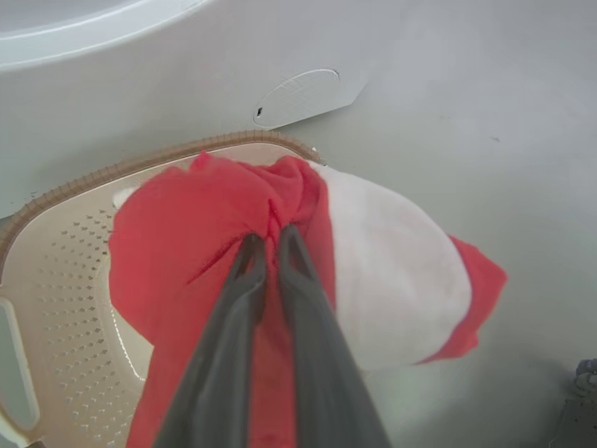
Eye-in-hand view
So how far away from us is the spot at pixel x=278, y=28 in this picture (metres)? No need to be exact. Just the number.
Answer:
0.24
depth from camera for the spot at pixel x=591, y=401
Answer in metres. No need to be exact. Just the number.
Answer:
0.41
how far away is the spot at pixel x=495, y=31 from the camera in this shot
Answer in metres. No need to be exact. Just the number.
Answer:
0.59
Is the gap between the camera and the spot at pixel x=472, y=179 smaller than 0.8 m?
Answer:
yes
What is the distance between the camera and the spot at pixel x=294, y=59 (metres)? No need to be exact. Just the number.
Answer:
0.28
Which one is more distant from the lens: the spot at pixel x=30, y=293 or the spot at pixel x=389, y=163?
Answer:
spot at pixel x=389, y=163
